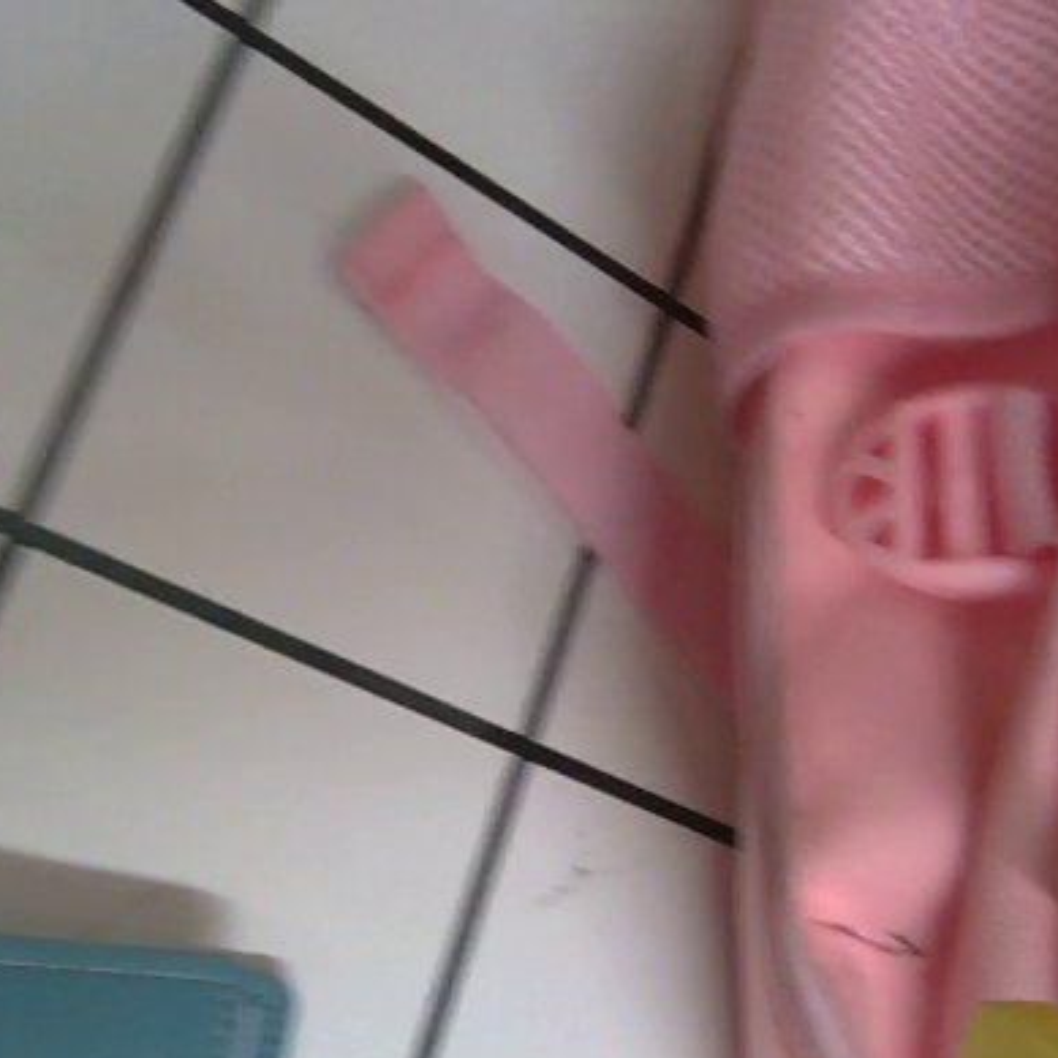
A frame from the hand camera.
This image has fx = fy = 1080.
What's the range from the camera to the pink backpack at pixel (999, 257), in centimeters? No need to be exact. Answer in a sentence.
The distance from the camera to the pink backpack at pixel (999, 257) is 17 cm.
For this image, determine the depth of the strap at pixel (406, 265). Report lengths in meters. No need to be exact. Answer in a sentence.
In this image, the depth of the strap at pixel (406, 265) is roughly 0.20 m.
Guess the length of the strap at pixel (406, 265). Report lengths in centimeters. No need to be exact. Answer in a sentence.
The actual length of the strap at pixel (406, 265) is close to 11 cm.
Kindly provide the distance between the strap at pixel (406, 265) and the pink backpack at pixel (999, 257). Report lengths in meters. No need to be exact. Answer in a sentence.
The Euclidean distance from the strap at pixel (406, 265) to the pink backpack at pixel (999, 257) measures 0.10 m.
